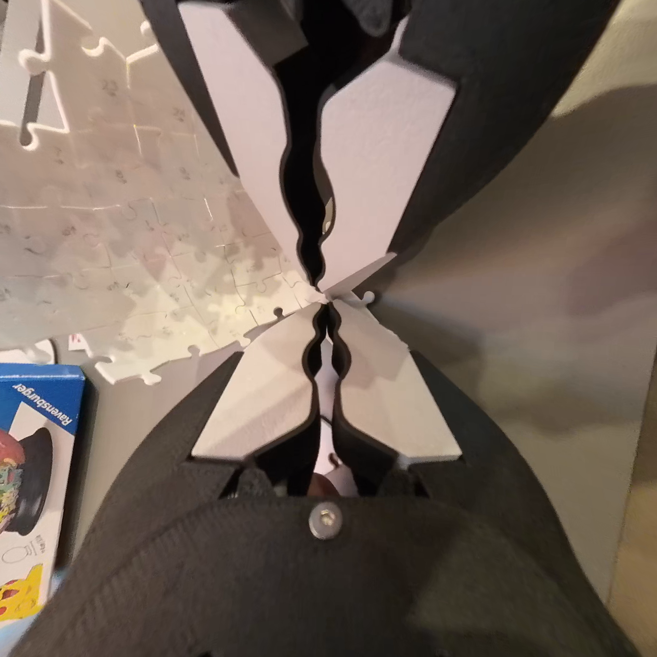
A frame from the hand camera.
Q1. In terms of distance from the camera, by what margin does the spot at pixel (455,238) exceed the spot at pixel (302,136) (centimetres)? Reply in plain English.
A1. Roughly 5 cm farther from the camera.

Q2. In terms of distance from the camera, by what margin does the spot at pixel (166,248) exceed the spot at pixel (370,221) (centimetres)? Reply in plain English.
A2. Roughly 5 cm farther from the camera.

Q3. Estimate the real-world distance between the spot at pixel (166,248) and the spot at pixel (455,238). (Unit: centimetres) Reply in plain English.
A3. About 13 cm, straight-line.

Q4. So is the spot at pixel (646,77) further from the camera than 7 cm, would you say?
A4. Yes

Q5. How far from the camera would you say the spot at pixel (253,295) is (centimetres)? Reply in plain English.
A5. The spot at pixel (253,295) sits about 15 cm away.

Q6. Does the spot at pixel (644,519) sit beyond the 20 cm mark from the camera?
A6. No

